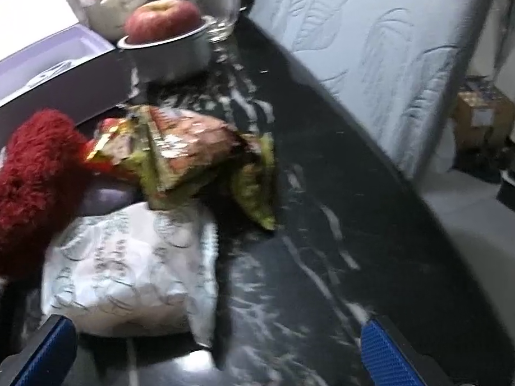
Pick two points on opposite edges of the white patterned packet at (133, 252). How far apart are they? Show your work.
True span ≈ 6.7 cm
Edges: (124, 337), (139, 202)
Apparent span = √((139 - 124)² + (337 - 202)²) = 136 px
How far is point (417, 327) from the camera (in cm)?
14.0
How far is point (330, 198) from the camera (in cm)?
20.3
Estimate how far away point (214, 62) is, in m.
0.363
